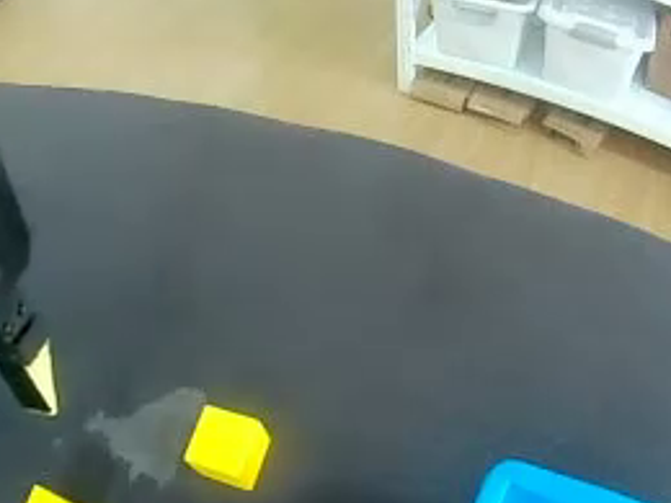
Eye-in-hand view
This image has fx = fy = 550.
Question: I need to know which is nearer the camera, the surface at (86, 81) or the surface at (388, 166).
Answer: the surface at (388, 166)

Question: How far does the surface at (140, 143) lie from the point of view of this shot?
Answer: approx. 443 mm

Question: Which of the surface at (543, 388) and the surface at (42, 295) is at the front, depth-wise?
Answer: the surface at (543, 388)

Question: How far back from the lens is the surface at (429, 315)?
Answer: approx. 308 mm

Question: Has the surface at (52, 3) got more than 1900 mm of space between it and the camera? Reply YES or NO.
Answer: YES

Question: Next, the distance between the surface at (42, 295) and the surface at (140, 143).
Answer: approx. 156 mm

